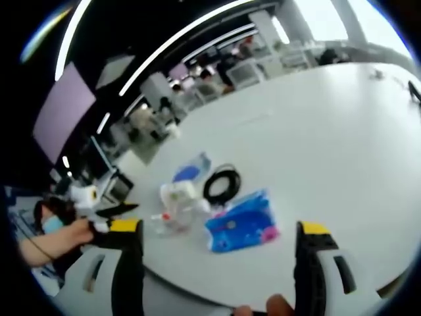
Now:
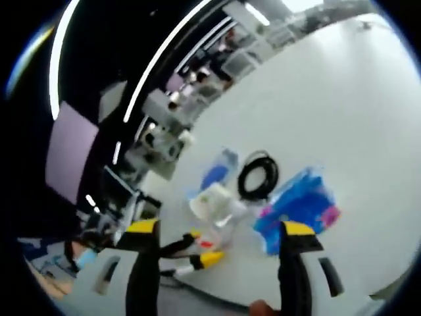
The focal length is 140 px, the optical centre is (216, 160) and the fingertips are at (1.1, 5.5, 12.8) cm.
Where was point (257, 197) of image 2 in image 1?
[216, 202]
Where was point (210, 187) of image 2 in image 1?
[181, 183]
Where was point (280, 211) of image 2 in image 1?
[230, 218]
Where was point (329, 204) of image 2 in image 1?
[271, 224]
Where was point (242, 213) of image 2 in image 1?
[201, 212]
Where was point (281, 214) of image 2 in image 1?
[231, 220]
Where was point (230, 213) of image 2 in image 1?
[191, 209]
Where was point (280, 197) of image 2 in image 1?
[234, 207]
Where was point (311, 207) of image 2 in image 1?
[256, 222]
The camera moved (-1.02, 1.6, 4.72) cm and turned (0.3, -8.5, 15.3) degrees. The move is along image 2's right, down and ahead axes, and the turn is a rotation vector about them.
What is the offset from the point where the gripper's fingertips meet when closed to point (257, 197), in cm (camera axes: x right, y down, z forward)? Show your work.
In image 1: (216, 202)
Lens distortion: small
With the camera's turn undone = (216, 202) rotated by (-0.3, 8.5, -15.3) degrees = (248, 199)
Disparity in x = 248 - 257 = -9 px, too small to triangulate
Depth by eye ≈ 26.1 cm
Right of the camera ≈ 8.1 cm
Down from the camera ≈ 7.3 cm
Offset = (right, down, depth) - fingertips = (8.1, 7.3, 26.1) - (1.1, 5.5, 12.8) = (7.0, 1.8, 13.3) cm
If I closed now, would that point be between the fingertips? no
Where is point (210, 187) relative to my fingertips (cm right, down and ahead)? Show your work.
In image 1: (181, 183)
Lens distortion: small
With the camera's turn undone = (181, 183) rotated by (-0.3, 8.5, -15.3) degrees = (209, 189)
Disparity in y = 189 - 187 = 2 px, too small to triangulate
Depth by eye ≈ 32.5 cm
Right of the camera = (x - centre x) · depth / focal length = (210 - 216) · 32.5 / 140 = -1.4 cm
Down from the camera = (y - centre y) · depth / focal length = (187 - 160) · 32.5 / 140 = 6.3 cm
Offset = (right, down, depth) - fingertips = (-1.4, 6.3, 32.5) - (1.1, 5.5, 12.8) = (-2.5, 0.8, 19.7) cm
If I closed now, would that point be between the fingertips? no
